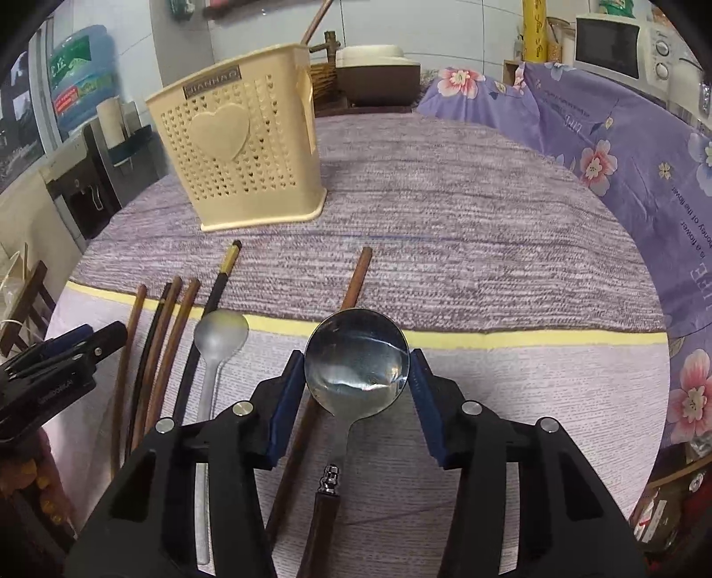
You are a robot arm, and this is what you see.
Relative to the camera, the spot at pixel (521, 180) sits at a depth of 0.267 meters.
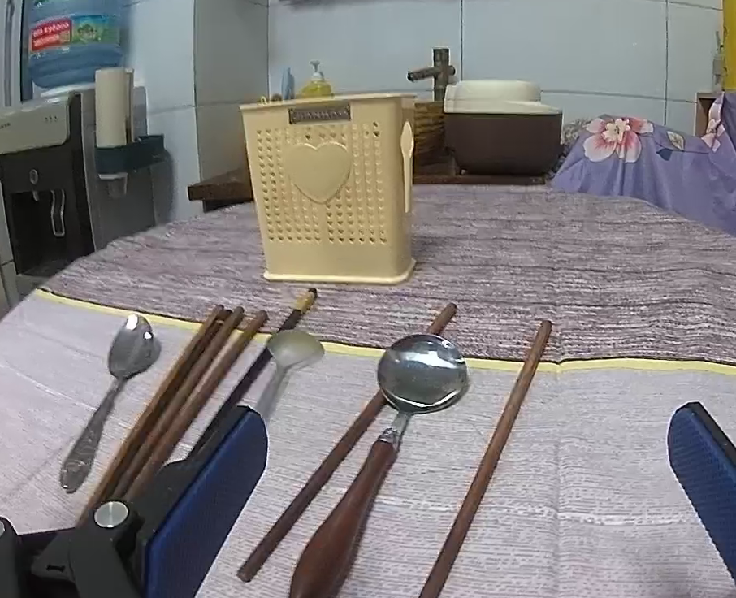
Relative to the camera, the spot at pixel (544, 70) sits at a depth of 1.209 meters.
